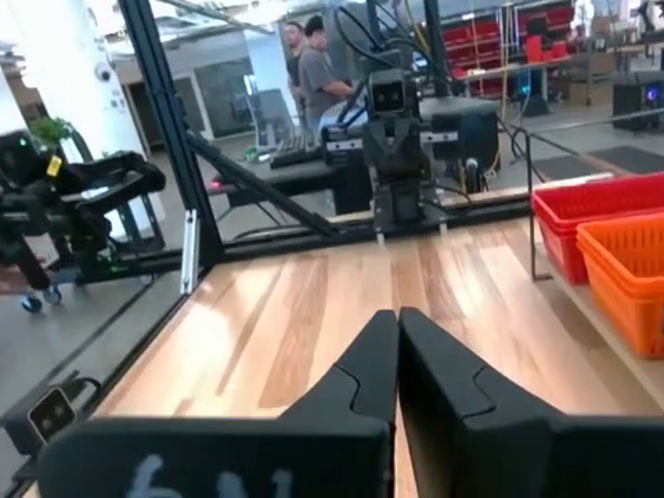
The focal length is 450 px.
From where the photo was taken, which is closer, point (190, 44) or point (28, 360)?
point (28, 360)

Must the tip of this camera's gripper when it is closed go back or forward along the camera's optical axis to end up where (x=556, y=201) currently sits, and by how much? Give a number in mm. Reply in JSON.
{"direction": "forward", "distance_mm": 369}

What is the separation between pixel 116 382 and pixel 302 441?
0.572 m

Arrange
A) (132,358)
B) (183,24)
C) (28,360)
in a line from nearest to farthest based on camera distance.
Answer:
(132,358) → (28,360) → (183,24)

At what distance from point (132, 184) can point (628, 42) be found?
5033mm

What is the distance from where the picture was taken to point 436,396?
7.4 centimetres

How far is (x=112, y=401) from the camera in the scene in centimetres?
49.4

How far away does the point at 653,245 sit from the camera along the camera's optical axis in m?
0.368

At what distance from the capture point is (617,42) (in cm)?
424.3

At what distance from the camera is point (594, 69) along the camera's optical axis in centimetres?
441.3

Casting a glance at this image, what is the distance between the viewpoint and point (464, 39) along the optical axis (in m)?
4.575

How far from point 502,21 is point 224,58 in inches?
109.43

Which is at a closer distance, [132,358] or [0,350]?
[132,358]

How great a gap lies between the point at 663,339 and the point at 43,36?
14.321 feet

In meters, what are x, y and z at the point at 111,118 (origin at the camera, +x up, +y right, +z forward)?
(1.084, -1.827, 3.801)

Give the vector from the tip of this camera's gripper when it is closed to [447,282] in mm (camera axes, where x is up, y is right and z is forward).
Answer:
(-26, 138, 481)

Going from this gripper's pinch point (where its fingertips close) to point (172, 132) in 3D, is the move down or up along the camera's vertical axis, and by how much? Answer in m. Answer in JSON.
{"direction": "up", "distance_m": 0.210}

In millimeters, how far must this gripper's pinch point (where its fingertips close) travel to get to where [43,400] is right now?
446

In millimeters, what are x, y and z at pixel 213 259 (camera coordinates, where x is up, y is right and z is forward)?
(-19, -215, 830)

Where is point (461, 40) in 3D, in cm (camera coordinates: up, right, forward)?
(215.3, 134.1, 458.2)

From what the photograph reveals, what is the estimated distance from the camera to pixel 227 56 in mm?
4389

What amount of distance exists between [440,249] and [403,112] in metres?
0.220

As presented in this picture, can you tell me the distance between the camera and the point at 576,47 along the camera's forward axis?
4.366m

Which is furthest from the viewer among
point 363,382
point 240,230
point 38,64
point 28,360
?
point 38,64

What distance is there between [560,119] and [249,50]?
3.293 m

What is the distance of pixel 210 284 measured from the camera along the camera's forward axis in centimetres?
75.6

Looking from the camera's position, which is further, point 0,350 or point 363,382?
point 0,350
